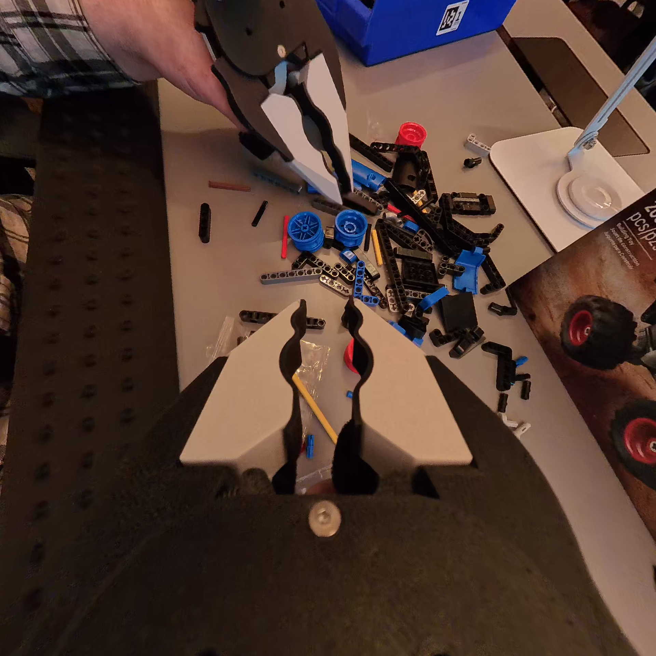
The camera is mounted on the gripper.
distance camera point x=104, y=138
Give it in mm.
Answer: 256mm from the camera.
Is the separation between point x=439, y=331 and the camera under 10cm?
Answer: nope
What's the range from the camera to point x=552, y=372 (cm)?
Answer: It's 24.8cm away.
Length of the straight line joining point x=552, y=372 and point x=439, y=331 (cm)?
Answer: roughly 11.1cm
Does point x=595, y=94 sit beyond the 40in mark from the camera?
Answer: nope
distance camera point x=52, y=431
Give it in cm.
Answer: Looks like 17.5cm.
